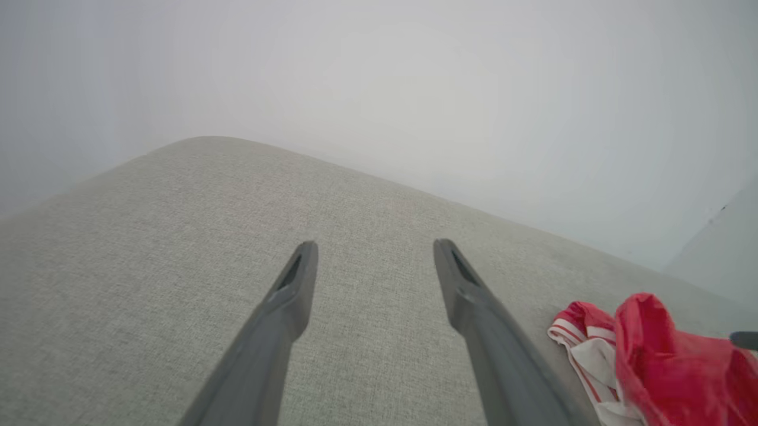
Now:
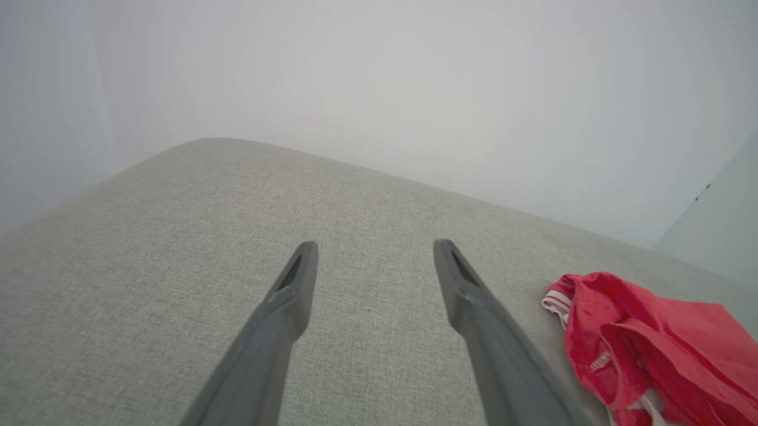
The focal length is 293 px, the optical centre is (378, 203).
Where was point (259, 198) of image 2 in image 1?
[251, 203]
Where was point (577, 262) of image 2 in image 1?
[586, 287]
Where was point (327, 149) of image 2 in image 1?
[330, 153]
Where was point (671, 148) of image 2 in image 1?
[687, 167]
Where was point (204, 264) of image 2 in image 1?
[183, 275]
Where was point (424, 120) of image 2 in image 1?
[430, 127]
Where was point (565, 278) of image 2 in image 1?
[574, 305]
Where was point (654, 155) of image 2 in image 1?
[669, 174]
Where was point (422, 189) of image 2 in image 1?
[425, 199]
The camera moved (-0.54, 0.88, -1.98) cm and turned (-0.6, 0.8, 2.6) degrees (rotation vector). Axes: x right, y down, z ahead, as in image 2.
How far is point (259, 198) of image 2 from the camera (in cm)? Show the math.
In image 1: (251, 203)
Lens distortion: small
Without the rotation = (251, 203) rotated by (0.6, -0.8, -2.6) degrees = (246, 206)
Parallax in x = 246 − 259 = -13 px
Pixels from centre = 246 − 378 = -132 px
Depth = (focal length × move right − pixels from centre × move ahead) / parallax = (293 × (-0.54) − (-132) × (-1.98)) / (-13) = (-158.22 − 261.36) / (-13) = -419.58 / (-13) = 32.3 cm
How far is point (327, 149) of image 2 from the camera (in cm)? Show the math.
In image 1: (330, 153)
Lens distortion: small
Without the rotation = (330, 153) rotated by (0.6, -0.8, -2.6) degrees = (323, 152)
Parallax in x = 323 − 327 = -4 px, too small to triangulate
Estimated depth ≈ 62.3 cm
